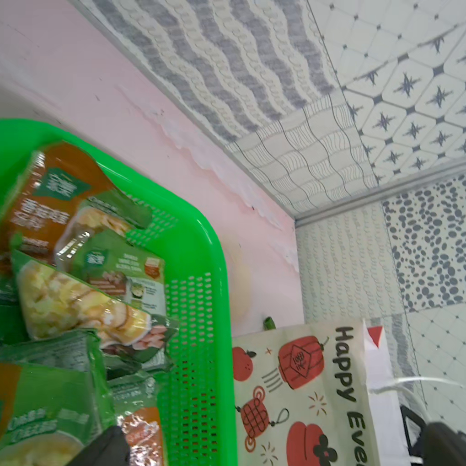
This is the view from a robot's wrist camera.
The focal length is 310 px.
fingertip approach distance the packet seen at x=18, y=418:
72 millimetres
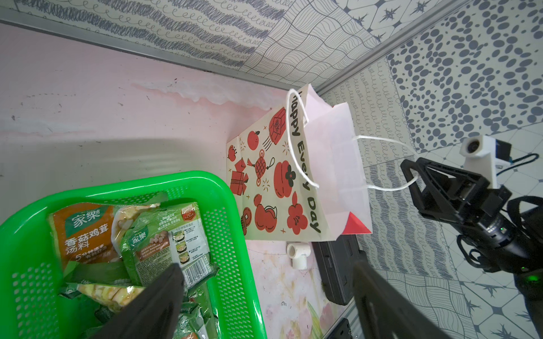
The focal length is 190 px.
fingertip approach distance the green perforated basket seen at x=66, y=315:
75 millimetres
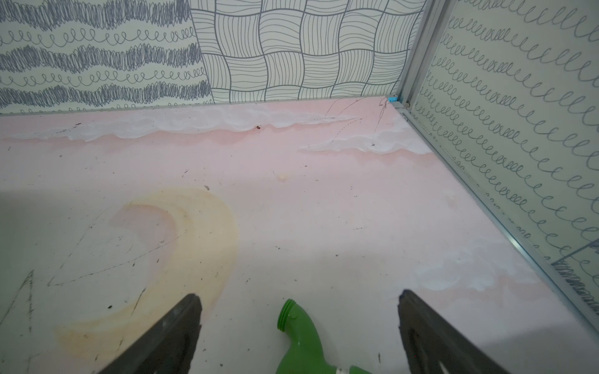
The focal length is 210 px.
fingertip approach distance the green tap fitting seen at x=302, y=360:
6 millimetres
